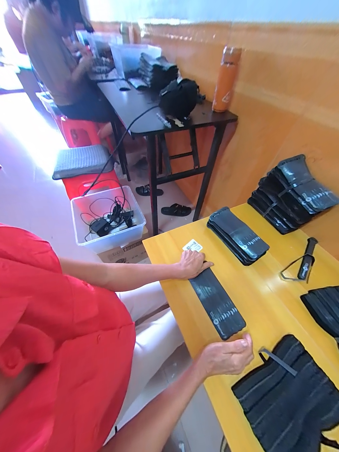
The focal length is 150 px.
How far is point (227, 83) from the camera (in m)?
0.608
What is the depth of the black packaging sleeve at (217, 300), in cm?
43.9
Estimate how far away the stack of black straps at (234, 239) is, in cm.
53.7
